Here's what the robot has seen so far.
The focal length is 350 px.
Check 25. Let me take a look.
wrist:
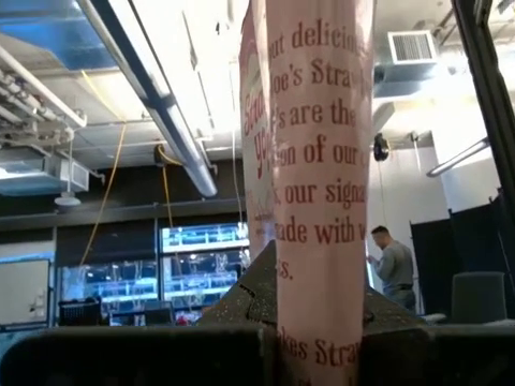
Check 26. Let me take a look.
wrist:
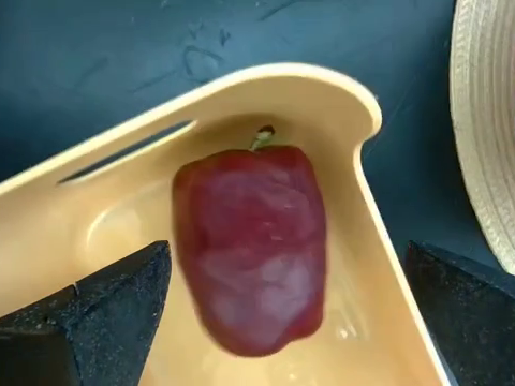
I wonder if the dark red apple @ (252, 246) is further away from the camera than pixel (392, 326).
No.
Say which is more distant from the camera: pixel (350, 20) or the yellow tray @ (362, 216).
Pixel (350, 20).
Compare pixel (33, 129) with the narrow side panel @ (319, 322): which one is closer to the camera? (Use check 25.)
The narrow side panel @ (319, 322).
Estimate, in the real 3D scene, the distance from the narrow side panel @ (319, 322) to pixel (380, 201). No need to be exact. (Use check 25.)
452 cm.
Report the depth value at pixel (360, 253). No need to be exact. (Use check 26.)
16 cm.
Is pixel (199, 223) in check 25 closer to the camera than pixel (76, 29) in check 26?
No.
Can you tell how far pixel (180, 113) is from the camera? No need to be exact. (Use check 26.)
9 cm.
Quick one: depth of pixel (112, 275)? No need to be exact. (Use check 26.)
8 cm.
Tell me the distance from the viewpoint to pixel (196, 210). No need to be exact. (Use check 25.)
459 cm.
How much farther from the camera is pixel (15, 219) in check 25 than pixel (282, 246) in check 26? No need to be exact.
444 cm.
